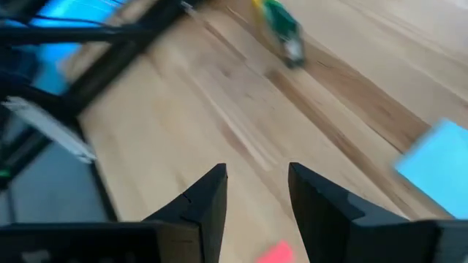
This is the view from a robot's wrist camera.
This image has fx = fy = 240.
1. Q: lateral offset of the small pink-red eraser block @ (280, 249) from the end effector's fingertips.
[A] right 3.8 cm [B] left 3.8 cm
A
2. if the hand moves 5 cm straight ahead, does it still fall short of the small pink-red eraser block @ (280, 249)
[A] No [B] Yes
B
3. The small pink-red eraser block @ (280, 249) - up or down from the gripper's centerline in the wrist image?
[A] down [B] up
A
